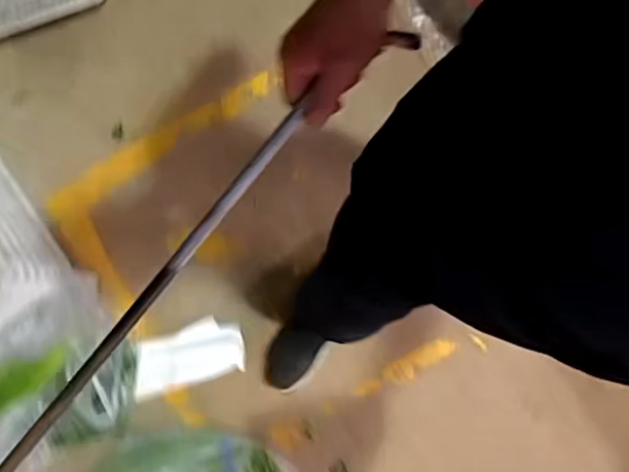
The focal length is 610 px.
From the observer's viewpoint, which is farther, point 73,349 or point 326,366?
point 326,366

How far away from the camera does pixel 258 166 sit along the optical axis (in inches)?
20.02

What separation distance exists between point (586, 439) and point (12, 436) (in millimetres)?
1169

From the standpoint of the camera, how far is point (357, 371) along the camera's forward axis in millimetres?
1345

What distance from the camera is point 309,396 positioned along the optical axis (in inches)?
52.11

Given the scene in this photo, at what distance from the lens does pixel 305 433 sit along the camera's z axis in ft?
4.309

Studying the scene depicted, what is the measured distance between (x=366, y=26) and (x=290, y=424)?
1005 millimetres

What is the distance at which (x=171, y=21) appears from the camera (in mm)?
1410

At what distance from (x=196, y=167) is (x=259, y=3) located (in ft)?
1.432

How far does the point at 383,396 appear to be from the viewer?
1.349m

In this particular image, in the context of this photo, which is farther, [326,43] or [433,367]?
[433,367]

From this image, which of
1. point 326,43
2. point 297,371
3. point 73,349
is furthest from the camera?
point 297,371

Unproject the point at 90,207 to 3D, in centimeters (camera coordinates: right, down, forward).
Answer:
(-50.3, -6.8, 133.2)

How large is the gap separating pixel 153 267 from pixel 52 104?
18.30 inches

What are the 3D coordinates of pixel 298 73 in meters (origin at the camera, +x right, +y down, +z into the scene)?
(-0.015, -0.132, 0.484)

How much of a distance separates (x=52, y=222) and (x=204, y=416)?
0.529 meters

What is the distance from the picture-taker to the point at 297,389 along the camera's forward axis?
1.319 meters

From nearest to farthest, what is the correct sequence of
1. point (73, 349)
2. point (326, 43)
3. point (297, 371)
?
point (326, 43)
point (73, 349)
point (297, 371)

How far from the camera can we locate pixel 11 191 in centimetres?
128.5

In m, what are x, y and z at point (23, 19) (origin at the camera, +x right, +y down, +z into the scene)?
(-0.625, -0.465, 1.227)

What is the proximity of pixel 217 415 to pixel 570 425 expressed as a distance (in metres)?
0.725

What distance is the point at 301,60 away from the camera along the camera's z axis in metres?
0.480
